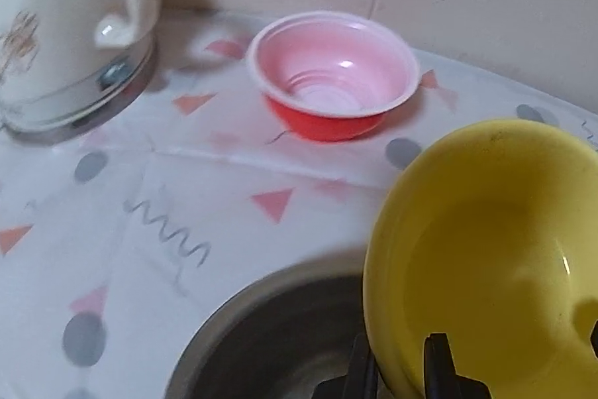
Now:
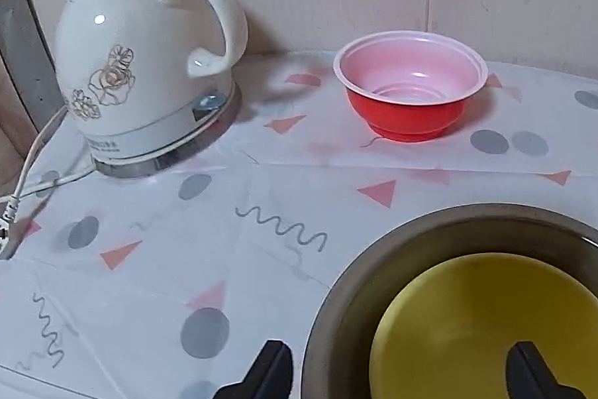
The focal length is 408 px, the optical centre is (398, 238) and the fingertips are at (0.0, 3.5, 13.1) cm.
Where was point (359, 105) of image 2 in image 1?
[267, 99]
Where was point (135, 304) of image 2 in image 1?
[23, 297]
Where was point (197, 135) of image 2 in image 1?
[104, 104]
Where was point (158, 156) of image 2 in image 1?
[61, 125]
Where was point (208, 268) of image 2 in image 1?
[92, 267]
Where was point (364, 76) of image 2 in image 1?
[286, 58]
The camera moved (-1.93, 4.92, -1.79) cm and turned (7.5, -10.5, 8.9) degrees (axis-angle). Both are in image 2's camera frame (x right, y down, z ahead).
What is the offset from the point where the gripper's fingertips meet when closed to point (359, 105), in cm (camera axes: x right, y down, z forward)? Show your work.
Match in image 1: (267, 99)
Lens distortion: noticeable, but triangulation still works here
Without the rotation = (267, 99) rotated by (-7.5, 10.5, -8.9) degrees = (334, 175)
Disparity in y = 175 - 105 = 70 px
Pixels from centre = 175 - 238 = -63 px
Depth = (focal length * move down - pixels from centre * move ahead) / disparity = (408 * 4.92 - (-63) * (-1.79)) / 70 = (2007.36 - 112.77) / 70 = 1894.59 / 70 = 27.1 cm
Right of the camera: about -2.7 cm
Down from the camera: about -9.2 cm
Offset = (right, down, depth) - fingertips = (-2.7, -9.2, 27.1) - (0.0, 3.5, 13.1) = (-2.7, -12.7, 14.0) cm
If I closed now, would that point be between the fingertips? no
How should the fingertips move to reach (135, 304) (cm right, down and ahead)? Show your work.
Match in image 1: (23, 297)
Lens distortion: too large to triangulate
Depth by eye: about 20.8 cm
Right of the camera: about -16.0 cm
Down from the camera: about 4.0 cm
Offset = (right, down, depth) - fingertips = (-16.0, 4.0, 20.8) - (0.0, 3.5, 13.1) = (-16.0, 0.5, 7.7) cm
If I closed now, would that point be between the fingertips? no
